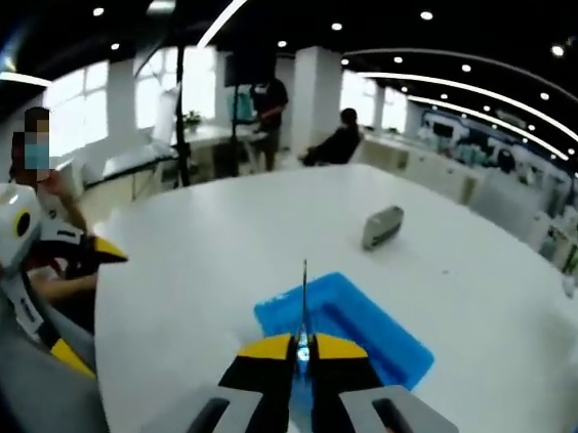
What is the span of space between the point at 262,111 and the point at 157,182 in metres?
1.29

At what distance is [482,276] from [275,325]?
452 mm

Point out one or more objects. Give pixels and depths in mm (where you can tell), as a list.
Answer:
- container (365,339): 225 mm
- tweezers (304,291)

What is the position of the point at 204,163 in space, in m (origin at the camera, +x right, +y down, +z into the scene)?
(-1.010, -0.641, 2.406)

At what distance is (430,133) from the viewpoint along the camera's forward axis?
3783 millimetres

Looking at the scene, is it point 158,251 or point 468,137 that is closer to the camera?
point 158,251

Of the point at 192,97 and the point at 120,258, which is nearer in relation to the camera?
the point at 120,258

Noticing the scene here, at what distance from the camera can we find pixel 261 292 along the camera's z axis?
302 mm

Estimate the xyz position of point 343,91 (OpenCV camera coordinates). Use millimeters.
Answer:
(1151, -2754, 4080)

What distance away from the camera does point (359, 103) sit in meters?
4.40

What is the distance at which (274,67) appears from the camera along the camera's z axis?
4.531ft

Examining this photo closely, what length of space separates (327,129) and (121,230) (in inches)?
150.91

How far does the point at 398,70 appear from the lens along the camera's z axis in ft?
11.54

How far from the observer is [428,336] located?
0.22 metres

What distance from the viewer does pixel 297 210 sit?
548mm

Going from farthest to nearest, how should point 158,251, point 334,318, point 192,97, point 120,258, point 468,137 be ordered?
1. point 468,137
2. point 192,97
3. point 158,251
4. point 334,318
5. point 120,258

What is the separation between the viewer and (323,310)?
272mm

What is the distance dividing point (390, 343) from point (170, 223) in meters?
0.49
